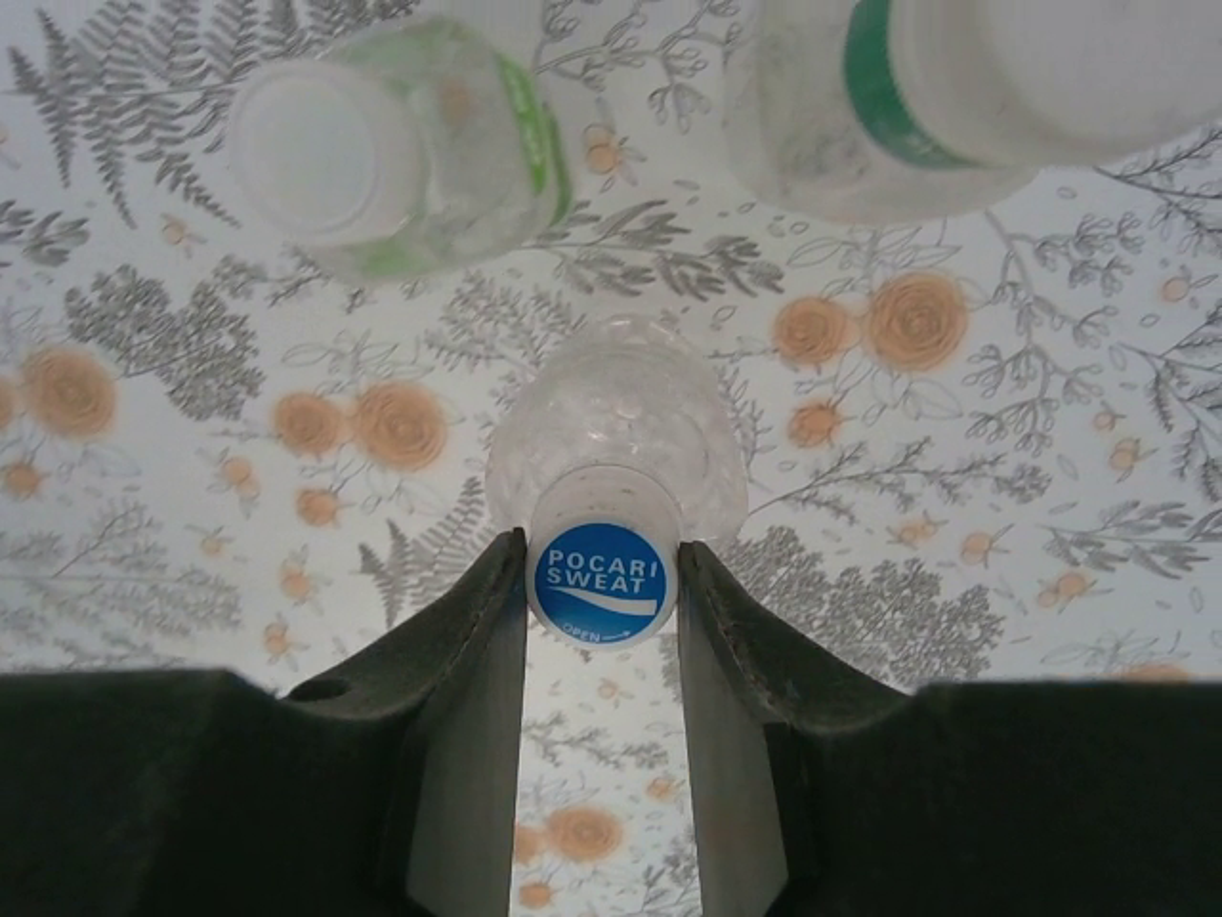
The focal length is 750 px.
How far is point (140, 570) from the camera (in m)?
0.36
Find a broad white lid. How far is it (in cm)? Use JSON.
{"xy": [1016, 81], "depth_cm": 8.7}
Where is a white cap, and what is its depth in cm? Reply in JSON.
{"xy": [325, 148], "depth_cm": 13.3}
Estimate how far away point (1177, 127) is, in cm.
8.7
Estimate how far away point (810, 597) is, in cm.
34.0
